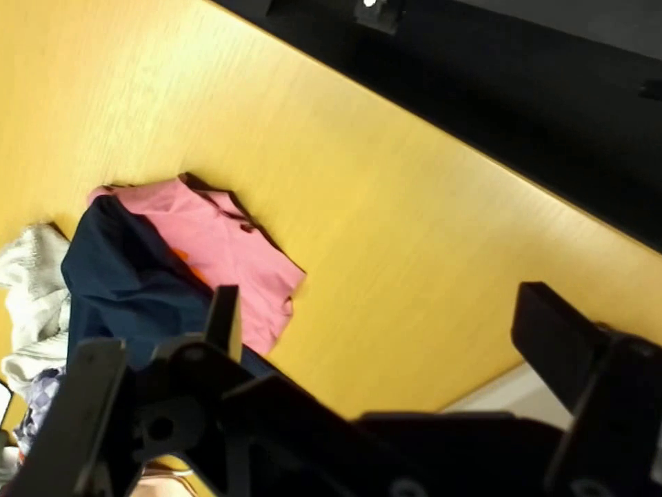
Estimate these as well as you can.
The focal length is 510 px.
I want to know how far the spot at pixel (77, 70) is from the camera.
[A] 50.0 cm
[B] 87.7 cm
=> [A] 50.0 cm
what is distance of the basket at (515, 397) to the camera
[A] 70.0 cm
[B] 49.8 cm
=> [B] 49.8 cm
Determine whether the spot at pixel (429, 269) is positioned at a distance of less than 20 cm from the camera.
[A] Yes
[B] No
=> [B] No
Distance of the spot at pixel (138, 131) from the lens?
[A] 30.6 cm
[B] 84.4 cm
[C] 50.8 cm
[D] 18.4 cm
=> [C] 50.8 cm
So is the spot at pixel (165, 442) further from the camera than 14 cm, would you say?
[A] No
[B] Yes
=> [A] No
